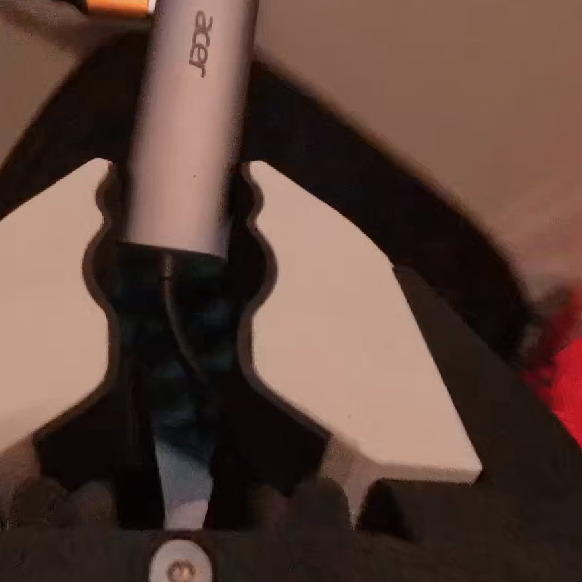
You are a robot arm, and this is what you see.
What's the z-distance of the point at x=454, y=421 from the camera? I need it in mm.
78 millimetres
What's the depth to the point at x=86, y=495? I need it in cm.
12.3 centimetres
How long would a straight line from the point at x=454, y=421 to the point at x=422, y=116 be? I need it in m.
0.139 metres
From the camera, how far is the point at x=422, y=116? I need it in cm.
19.1 centimetres
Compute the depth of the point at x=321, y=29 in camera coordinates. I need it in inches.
6.8 inches
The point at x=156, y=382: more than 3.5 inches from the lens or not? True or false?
true
